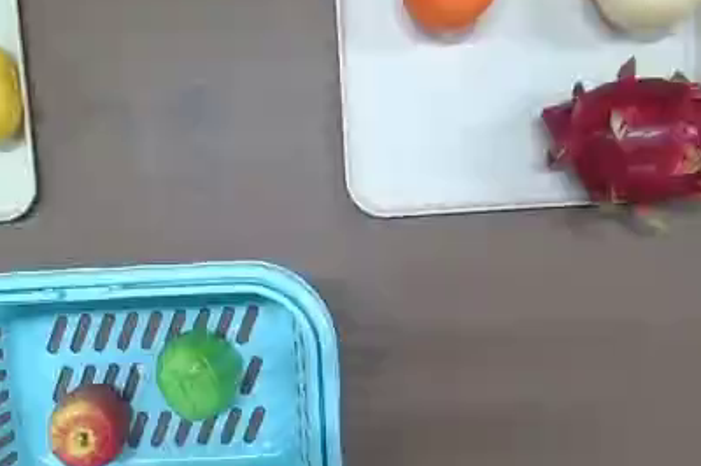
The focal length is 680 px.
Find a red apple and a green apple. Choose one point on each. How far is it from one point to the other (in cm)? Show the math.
Red apple: pixel (88, 428), depth ≈ 57.1 cm
Green apple: pixel (198, 375), depth ≈ 55.6 cm
Offset across the image ≈ 10.6 cm
Depth offset = 57.1 − 55.6 = 1.5 cm
Distance = √(offset across the image² + depth offset²) = √(10.6² + 1.5²) = 10.7 cm
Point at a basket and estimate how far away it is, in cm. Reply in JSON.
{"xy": [319, 417], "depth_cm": 44.6}
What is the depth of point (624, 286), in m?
0.60
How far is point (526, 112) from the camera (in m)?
0.58
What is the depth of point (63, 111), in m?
0.59
